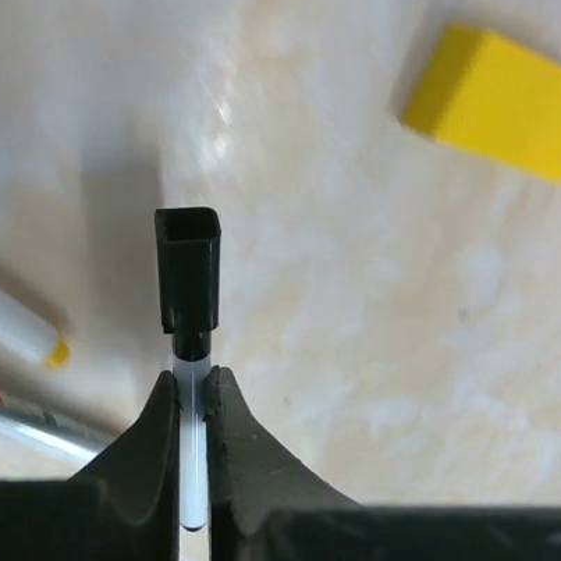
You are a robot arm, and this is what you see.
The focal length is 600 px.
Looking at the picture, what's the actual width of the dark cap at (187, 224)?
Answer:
1.2 centimeters
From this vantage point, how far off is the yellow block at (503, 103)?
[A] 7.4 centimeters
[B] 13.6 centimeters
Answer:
[B]
